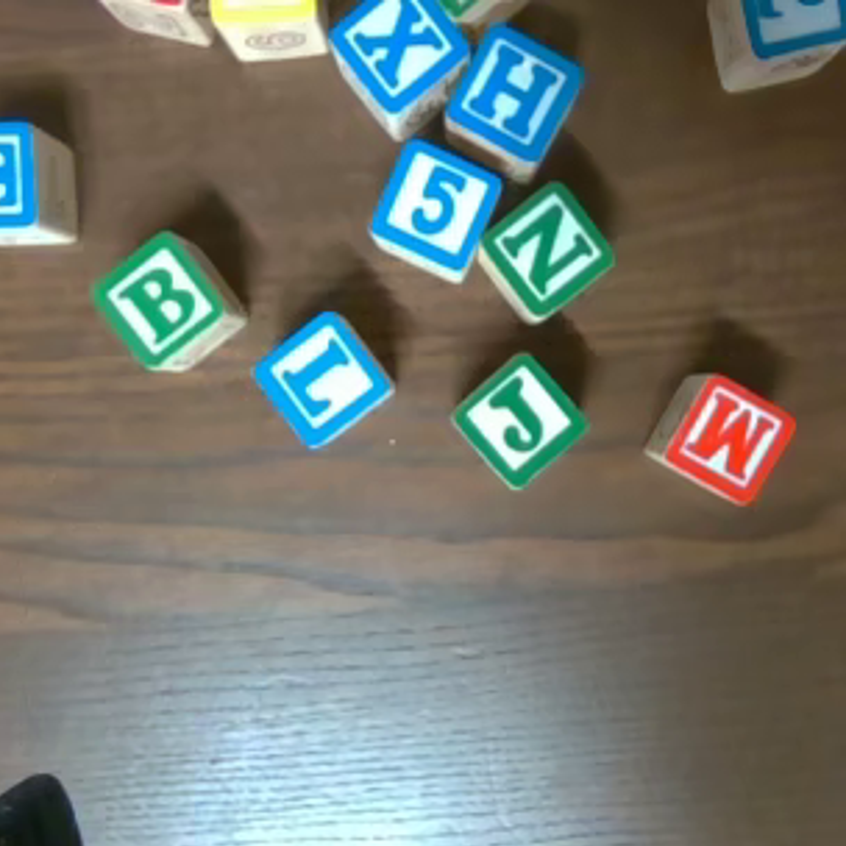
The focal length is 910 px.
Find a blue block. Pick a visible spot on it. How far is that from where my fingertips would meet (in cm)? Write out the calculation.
Where the fingertips would meet: at (451, 828), depth ≈ 9.5 cm
Blue block: at (324, 377), depth ≈ 26.6 cm
Ahead = object depth − fingertip depth = 26.6 − 9.5 = 17.1 cm
Right of the fingertips ≈ -3.8 cm
Down from the fingertips ≈ -7.0 cm
Distance = √(ahead² + right² + down²) = √(17.1² + (-3.8)² + (-7.0)²) = 18.9 cm
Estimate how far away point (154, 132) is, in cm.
28.8
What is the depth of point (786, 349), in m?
0.29
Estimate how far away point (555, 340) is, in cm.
29.5
